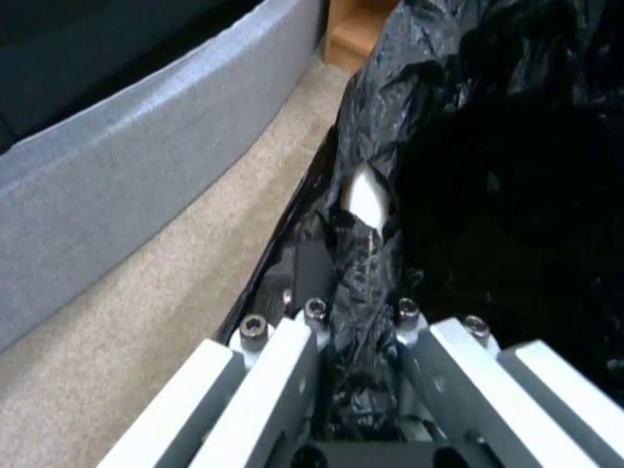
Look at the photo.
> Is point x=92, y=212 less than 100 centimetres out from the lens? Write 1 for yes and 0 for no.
1
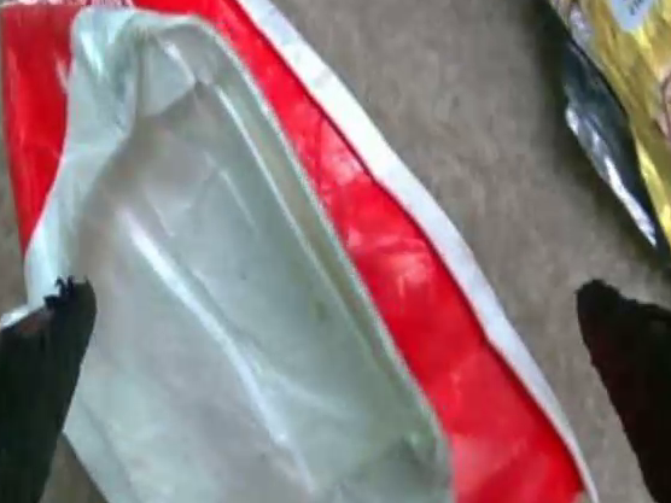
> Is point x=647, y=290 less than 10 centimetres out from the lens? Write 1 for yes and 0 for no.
0
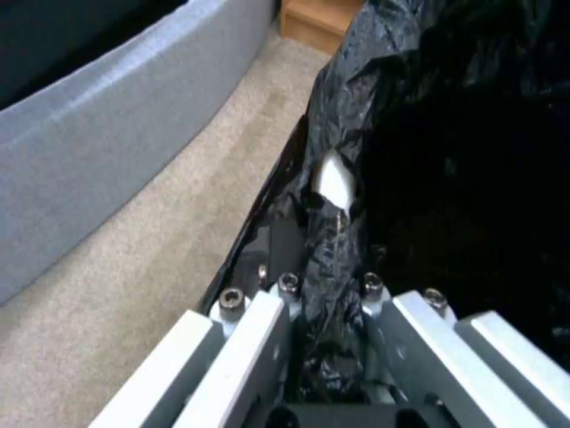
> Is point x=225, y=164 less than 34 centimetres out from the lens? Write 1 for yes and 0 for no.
0
